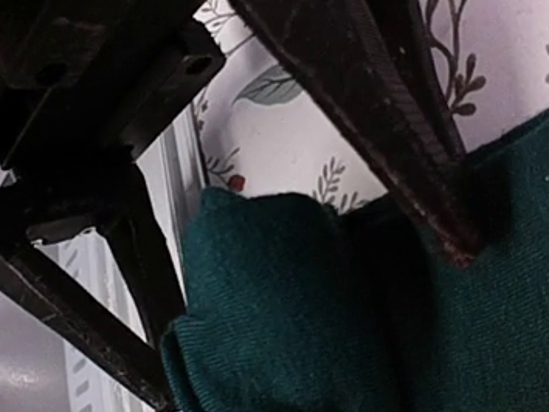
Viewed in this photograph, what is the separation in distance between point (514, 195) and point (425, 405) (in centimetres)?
4.2

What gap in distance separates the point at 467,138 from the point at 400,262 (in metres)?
0.029

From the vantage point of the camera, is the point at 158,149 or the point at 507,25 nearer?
the point at 507,25

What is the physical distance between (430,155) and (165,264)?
0.096 m

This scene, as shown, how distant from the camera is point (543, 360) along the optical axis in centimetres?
7.6

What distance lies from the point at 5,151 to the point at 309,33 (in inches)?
3.84

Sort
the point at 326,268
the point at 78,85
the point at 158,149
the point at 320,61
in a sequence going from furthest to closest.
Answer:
the point at 158,149 > the point at 78,85 > the point at 326,268 > the point at 320,61

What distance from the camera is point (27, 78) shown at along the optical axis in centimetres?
9.6

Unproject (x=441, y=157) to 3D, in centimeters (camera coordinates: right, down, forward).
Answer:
(2.6, -0.7, 7.8)

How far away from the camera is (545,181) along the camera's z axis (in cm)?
8.1

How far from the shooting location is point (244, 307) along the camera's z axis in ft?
0.292

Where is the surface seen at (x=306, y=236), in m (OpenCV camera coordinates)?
(0.006, 0.005, 0.093)

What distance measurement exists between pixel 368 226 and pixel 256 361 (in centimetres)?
4.1

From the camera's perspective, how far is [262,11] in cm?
7.1

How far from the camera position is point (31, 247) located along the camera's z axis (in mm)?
122

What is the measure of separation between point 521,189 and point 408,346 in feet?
0.120

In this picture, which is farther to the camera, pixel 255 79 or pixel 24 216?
pixel 255 79

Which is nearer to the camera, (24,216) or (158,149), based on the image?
(24,216)

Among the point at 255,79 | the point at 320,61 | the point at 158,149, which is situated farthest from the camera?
the point at 158,149

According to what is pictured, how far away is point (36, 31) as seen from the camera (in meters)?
0.087

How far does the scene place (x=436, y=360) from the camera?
3.64 inches

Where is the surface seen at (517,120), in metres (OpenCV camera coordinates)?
(0.047, -0.016, 0.095)

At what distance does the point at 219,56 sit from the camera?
5.35 inches
